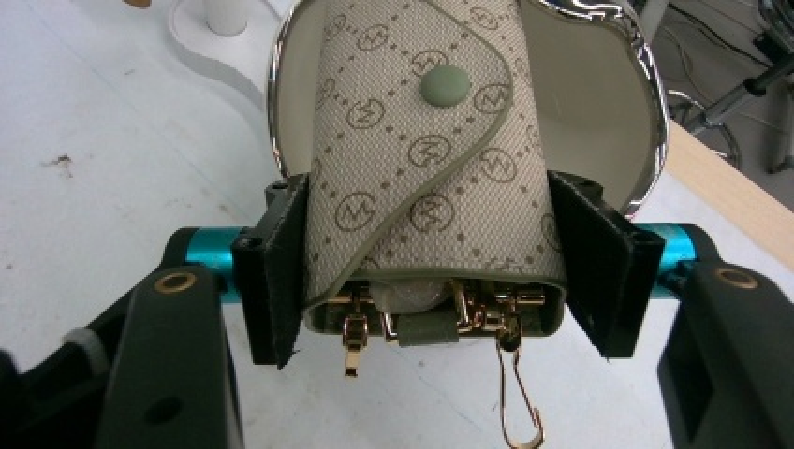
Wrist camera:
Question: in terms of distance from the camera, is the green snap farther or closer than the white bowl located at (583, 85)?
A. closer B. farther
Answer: A

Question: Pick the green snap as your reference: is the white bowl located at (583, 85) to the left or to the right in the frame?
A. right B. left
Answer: A

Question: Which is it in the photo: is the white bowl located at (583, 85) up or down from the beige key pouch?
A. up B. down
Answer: A

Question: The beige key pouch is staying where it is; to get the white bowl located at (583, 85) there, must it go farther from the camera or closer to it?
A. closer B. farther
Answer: A

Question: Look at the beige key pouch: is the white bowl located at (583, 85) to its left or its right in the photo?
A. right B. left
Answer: A

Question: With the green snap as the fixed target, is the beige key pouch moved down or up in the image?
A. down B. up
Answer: B

